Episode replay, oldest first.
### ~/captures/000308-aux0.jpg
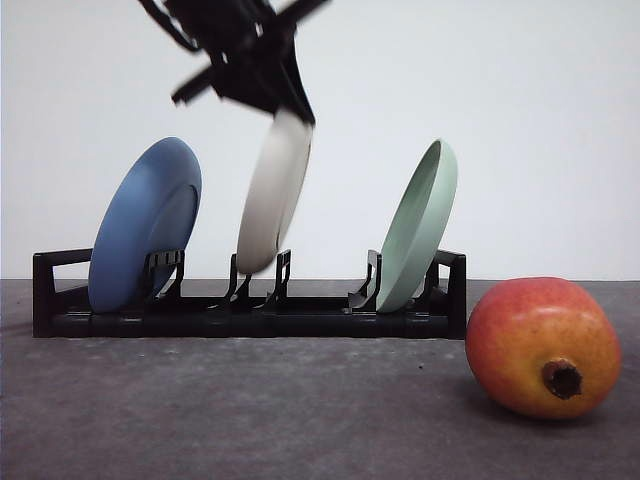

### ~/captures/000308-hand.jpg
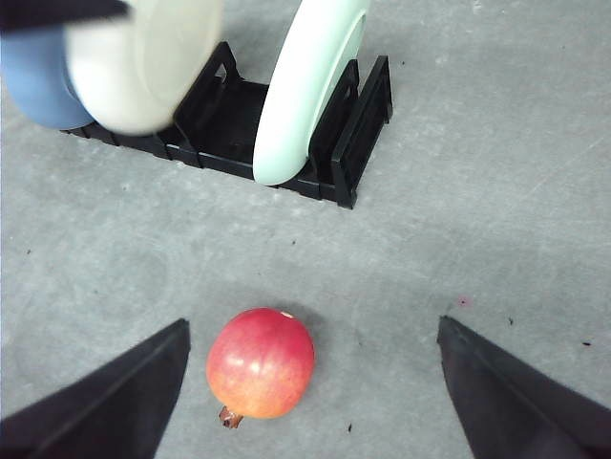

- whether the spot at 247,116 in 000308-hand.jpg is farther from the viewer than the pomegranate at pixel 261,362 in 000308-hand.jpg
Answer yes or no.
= Yes
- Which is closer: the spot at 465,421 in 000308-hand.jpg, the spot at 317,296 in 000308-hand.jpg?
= spot at 465,421 in 000308-hand.jpg
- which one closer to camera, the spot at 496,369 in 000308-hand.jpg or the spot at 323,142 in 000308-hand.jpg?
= spot at 496,369 in 000308-hand.jpg
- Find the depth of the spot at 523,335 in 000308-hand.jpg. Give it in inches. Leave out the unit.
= 13
